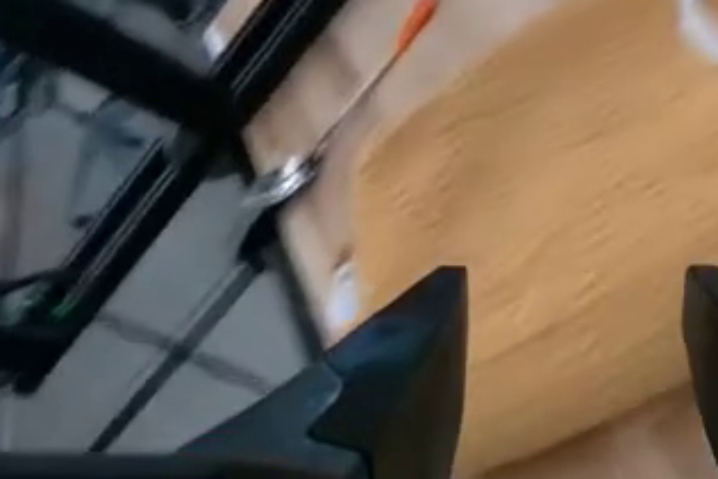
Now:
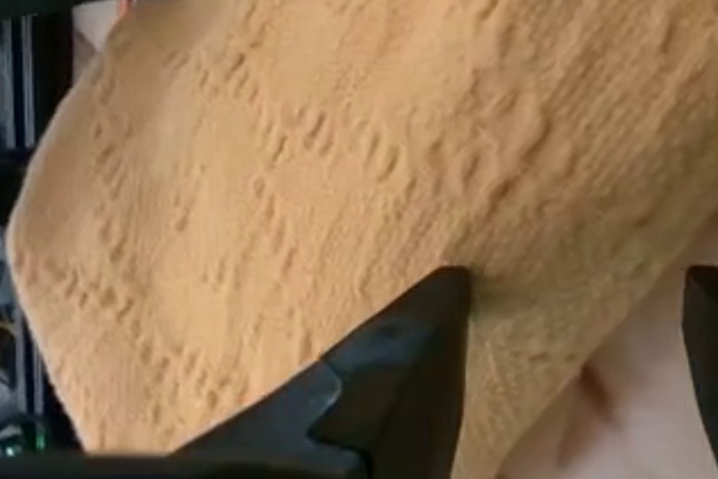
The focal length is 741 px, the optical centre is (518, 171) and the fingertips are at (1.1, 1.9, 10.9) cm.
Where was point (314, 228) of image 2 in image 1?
[630, 232]
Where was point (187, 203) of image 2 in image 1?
[516, 185]
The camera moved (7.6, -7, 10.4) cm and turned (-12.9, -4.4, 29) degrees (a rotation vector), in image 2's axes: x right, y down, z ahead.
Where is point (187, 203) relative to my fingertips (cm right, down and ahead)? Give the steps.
Same point in image 1: (516, 185)
Lens distortion: small
With the camera's turn undone = (516, 185) rotated by (12.9, 4.4, -29) degrees = (536, 8)
Parallax in x = 536 - 187 = 349 px
Pixels from centre = 536 - 518 = 18 px
Depth = (focal length * move right - pixels from centre * move ahead) / parallax = (741 * 7.6 - 18 * 10.4) / 349 = (5631.6 - 187.2) / 349 = 5444.4 / 349 = 15.6 cm
Right of the camera = (x - centre x) * depth / focal length = (187 - 518) * 15.6 / 741 = -7.0 cm
Down from the camera = (y - centre y) * depth / focal length = (203 - 171) * 15.6 / 741 = 0.7 cm
Offset = (right, down, depth) - fingertips = (-7.0, 0.7, 15.6) - (1.1, 1.9, 10.9) = (-8.1, -1.2, 4.7) cm
Between the fingers? no
